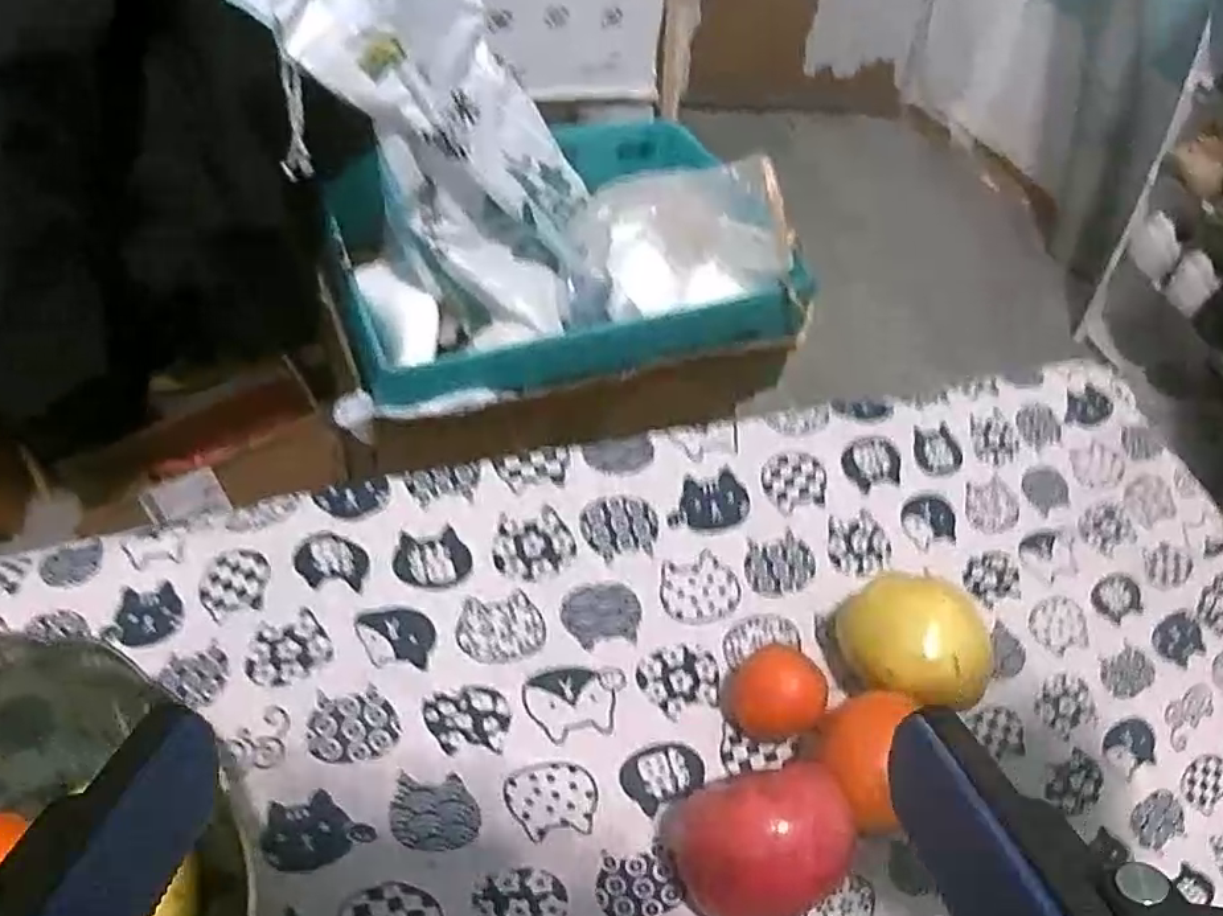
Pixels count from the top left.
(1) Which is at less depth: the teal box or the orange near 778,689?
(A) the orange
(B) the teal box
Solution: (A) the orange
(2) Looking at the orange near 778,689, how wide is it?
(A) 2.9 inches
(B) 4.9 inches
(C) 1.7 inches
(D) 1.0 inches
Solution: (C) 1.7 inches
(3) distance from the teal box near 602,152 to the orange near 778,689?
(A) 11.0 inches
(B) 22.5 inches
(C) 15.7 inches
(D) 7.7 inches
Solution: (B) 22.5 inches
